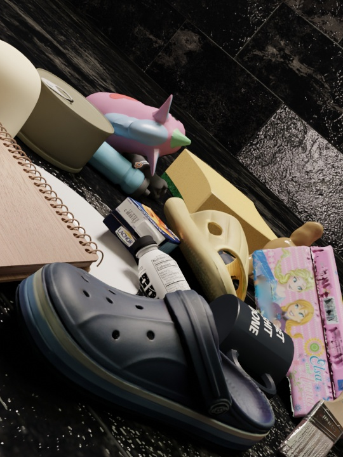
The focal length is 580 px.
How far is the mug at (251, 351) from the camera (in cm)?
56.9
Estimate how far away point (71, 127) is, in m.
0.737
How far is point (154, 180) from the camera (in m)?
0.961
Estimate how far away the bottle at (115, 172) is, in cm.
86.6
